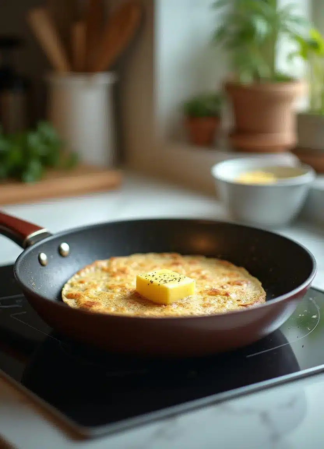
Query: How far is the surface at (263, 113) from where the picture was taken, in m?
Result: Close to 1.53 metres.
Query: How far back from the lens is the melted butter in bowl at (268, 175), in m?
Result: 1.40 metres or so.
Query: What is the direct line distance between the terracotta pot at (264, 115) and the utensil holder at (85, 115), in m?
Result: Roughly 0.31 metres.
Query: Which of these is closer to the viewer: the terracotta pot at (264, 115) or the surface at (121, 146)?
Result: I'd say the terracotta pot at (264, 115).
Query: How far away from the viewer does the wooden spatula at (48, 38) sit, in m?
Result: Roughly 1.65 metres from the viewpoint.
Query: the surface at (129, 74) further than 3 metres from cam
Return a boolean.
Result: false
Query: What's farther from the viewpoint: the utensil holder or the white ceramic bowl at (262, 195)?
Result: That would be the utensil holder.
